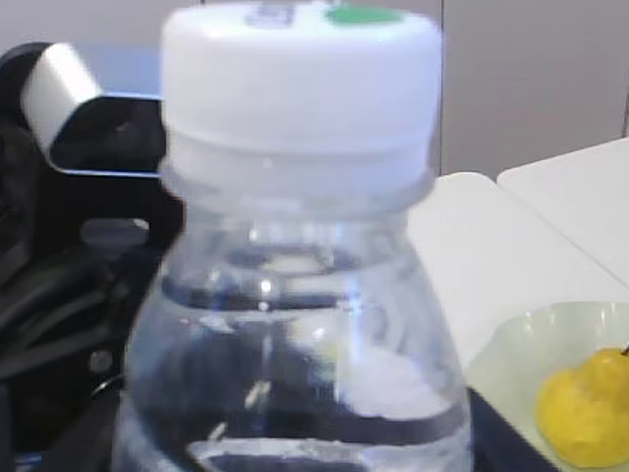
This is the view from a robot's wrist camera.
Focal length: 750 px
the white cap at (303, 71) distance from viewpoint: 9.5 centimeters
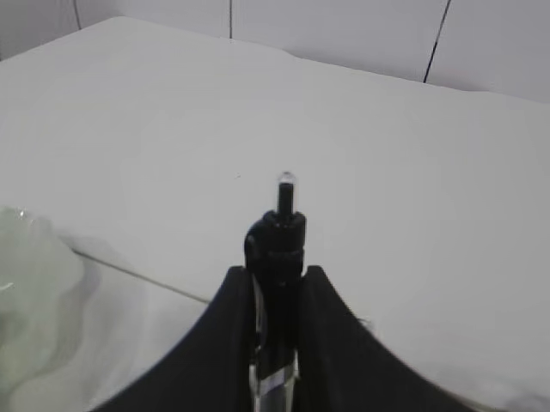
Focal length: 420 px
the spot at pixel (60, 43) distance from viewpoint: 85.1 centimeters
